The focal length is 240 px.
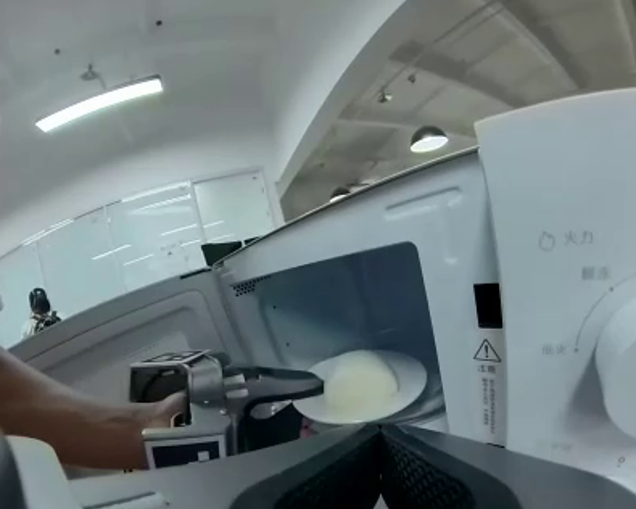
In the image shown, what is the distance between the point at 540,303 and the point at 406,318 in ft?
1.30

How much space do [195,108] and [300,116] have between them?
1747 mm

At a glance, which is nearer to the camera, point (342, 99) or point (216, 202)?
point (342, 99)

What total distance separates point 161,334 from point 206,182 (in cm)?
334.9

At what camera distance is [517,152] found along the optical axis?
0.05 metres

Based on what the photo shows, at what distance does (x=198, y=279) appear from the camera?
0.32 meters

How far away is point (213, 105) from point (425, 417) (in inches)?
158.67

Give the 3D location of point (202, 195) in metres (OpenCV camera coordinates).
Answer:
(-1.507, -0.778, 3.207)

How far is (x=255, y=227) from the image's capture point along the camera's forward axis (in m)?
3.41

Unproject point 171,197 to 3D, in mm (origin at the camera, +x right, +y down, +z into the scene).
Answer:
(-1875, -760, 3085)

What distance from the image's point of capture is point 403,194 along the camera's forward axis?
114mm

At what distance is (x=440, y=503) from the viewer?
0.145 feet

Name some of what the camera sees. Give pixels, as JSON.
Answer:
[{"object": "white plate", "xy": [411, 374]}, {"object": "white microwave", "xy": [623, 205]}]

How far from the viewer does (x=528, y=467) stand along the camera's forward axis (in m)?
0.04

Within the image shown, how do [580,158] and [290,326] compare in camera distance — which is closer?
[580,158]

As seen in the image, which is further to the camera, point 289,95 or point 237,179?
point 237,179

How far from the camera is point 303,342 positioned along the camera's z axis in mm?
403

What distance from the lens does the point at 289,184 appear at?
144.48 inches
